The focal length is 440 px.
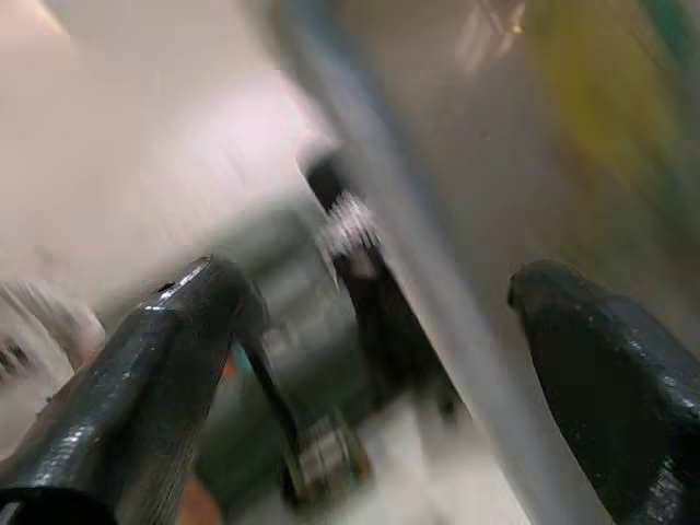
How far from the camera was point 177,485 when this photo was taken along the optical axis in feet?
0.220

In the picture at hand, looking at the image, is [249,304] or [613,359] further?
[249,304]

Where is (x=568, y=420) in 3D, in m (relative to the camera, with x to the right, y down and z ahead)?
(0.040, 0.030, 0.080)

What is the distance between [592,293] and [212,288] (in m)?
0.071

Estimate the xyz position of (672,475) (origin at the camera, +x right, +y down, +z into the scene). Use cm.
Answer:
(4.3, 2.9, 5.8)

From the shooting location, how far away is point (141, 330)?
6.6 centimetres

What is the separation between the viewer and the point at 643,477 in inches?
2.48

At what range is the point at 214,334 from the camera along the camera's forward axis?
0.085 meters

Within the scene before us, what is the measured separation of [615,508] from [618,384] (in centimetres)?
2.0

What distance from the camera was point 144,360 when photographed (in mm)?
63

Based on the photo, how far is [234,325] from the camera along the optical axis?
96mm

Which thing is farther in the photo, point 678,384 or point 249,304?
point 249,304

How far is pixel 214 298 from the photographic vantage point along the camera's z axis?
0.089 metres

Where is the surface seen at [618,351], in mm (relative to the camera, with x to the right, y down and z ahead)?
(40, 14, 65)

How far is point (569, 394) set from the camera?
0.079 m

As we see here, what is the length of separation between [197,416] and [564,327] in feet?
0.214

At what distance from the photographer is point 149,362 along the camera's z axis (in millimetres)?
63

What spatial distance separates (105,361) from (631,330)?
76 mm
